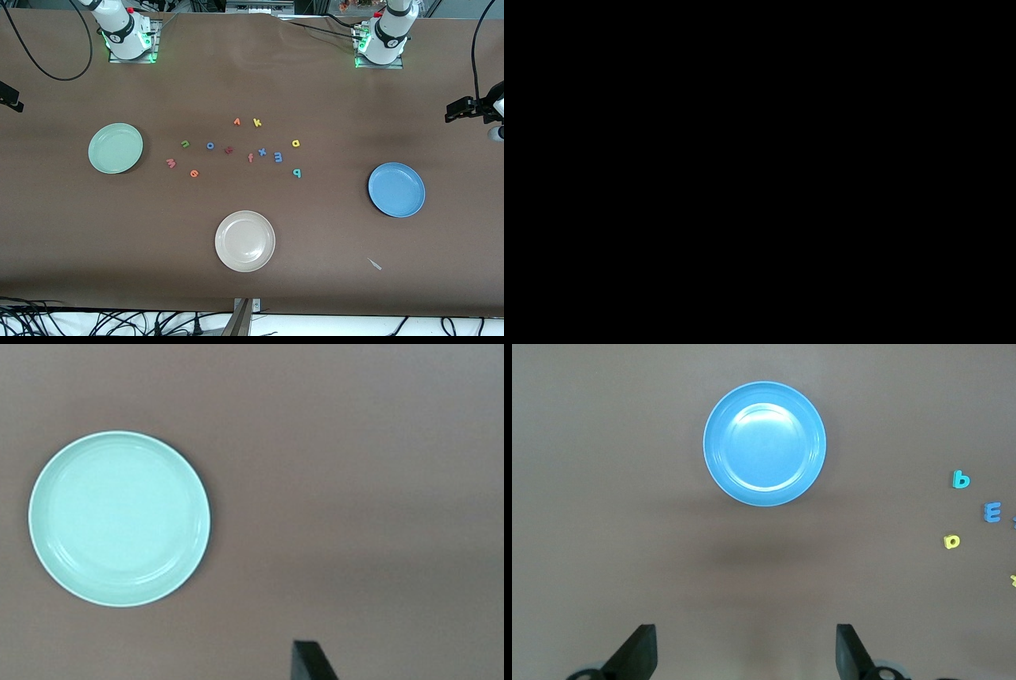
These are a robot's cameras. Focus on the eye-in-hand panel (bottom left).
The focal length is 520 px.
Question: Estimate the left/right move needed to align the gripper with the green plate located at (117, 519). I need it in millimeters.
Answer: About 52 mm to the left.

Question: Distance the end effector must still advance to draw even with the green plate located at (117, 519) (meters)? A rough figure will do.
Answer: Roughly 0.42 m ahead of the tips.

